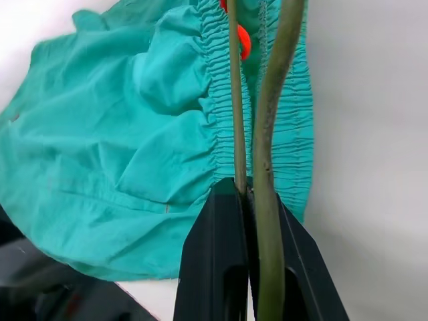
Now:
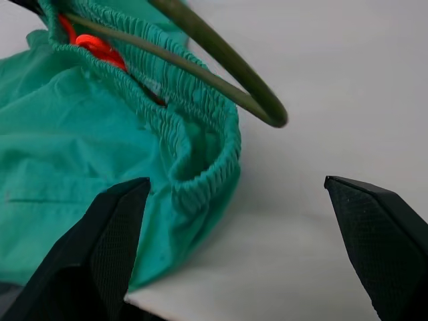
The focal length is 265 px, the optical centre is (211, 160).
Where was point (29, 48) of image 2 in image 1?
[74, 30]
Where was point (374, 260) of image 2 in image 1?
on the gripper
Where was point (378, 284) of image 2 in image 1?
on the gripper
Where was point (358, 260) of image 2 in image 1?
on the gripper
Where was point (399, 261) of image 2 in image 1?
on the gripper
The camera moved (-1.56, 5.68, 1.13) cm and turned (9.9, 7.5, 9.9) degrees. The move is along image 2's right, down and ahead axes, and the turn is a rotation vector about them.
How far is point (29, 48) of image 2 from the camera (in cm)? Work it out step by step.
Match in image 1: (74, 30)
Lens distortion: small
With the camera's turn undone = (74, 30) rotated by (-9.9, -7.5, -9.9) degrees = (19, 103)
Disparity in y = 103 - 48 = 55 px
Pixels from centre = 103 - 160 = -57 px
Depth = (focal length × move down - pixels from centre × move ahead) / disparity = (265 × 5.68 - (-57) × 1.13) / 55 = (1505.2 - (-64.41)) / 55 = 1569.61 / 55 = 28.5 cm
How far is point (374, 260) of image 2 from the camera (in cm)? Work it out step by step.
Match in image 1: it moves with the camera, so can't triangulate
Estimated depth ≈ 7.2 cm
